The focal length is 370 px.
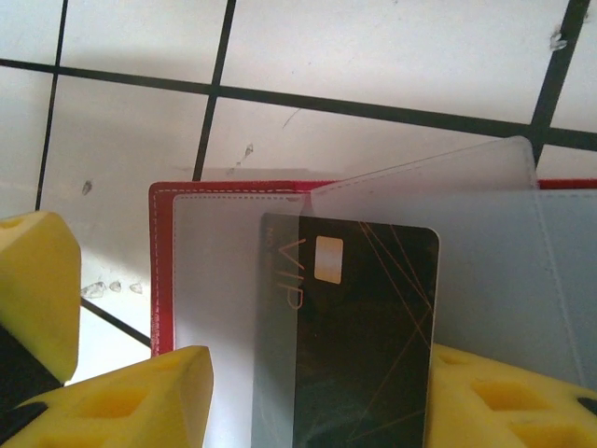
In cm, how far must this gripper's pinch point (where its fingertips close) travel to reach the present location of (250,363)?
3.2

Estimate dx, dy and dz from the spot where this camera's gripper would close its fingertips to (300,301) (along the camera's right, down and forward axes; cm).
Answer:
(-0.1, -1.4, 0.8)

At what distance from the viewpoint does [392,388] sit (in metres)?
0.084

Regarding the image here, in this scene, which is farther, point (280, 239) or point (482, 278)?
point (280, 239)

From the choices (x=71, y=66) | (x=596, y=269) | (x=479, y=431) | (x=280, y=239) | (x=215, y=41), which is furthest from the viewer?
(x=71, y=66)

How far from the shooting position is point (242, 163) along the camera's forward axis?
0.124m

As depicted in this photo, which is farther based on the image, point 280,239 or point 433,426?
point 280,239

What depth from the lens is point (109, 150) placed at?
0.156 metres

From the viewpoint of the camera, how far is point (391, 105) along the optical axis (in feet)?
0.331

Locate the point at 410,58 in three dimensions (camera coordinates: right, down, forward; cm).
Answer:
(3.0, -4.5, 9.8)

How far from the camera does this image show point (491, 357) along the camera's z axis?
87mm

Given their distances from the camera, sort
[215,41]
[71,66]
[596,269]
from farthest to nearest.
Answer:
[71,66] > [215,41] > [596,269]

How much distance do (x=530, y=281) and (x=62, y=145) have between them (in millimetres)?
193

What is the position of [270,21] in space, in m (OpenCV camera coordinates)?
(-0.009, -0.067, 0.118)

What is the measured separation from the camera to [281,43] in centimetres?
11.6

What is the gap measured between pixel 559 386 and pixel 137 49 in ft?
0.562

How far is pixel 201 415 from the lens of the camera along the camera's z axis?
8.6 cm

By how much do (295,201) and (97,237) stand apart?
101 millimetres

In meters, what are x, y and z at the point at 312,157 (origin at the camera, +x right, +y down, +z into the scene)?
(0.004, -0.021, 0.112)

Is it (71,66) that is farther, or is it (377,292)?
(71,66)

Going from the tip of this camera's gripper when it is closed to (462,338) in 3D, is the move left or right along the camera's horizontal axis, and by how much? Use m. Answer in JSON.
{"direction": "right", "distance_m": 0.038}

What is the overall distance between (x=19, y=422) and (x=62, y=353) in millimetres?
21

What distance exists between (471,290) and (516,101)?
46 millimetres

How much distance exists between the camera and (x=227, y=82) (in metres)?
0.127

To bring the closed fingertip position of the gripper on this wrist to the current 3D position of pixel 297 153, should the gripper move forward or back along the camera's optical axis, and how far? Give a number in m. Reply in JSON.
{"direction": "forward", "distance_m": 0.021}

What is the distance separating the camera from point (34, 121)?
0.183m

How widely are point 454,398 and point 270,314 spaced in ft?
0.197
